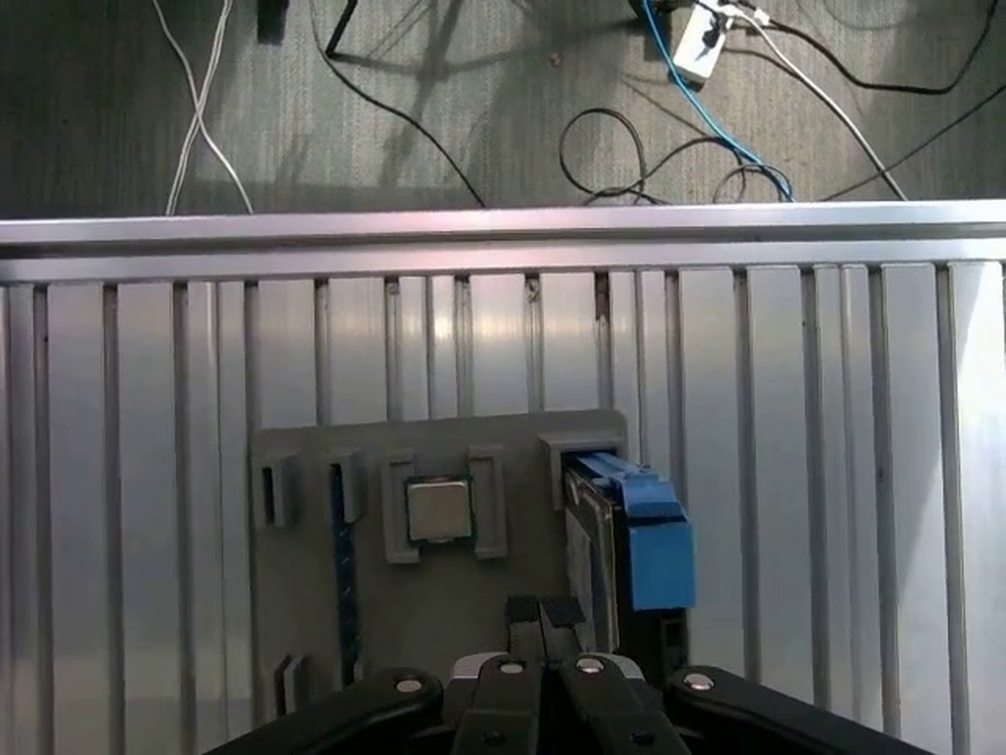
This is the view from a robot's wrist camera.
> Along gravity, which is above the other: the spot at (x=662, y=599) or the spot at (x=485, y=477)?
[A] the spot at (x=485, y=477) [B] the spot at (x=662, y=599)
B
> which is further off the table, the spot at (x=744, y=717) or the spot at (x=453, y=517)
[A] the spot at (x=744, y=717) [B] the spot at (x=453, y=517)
A
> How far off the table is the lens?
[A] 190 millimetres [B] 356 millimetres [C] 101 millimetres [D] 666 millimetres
B
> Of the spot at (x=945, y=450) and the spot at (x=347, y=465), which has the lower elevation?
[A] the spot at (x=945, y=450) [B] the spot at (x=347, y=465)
A
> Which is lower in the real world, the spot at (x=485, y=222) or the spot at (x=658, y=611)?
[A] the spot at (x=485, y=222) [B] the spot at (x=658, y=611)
A
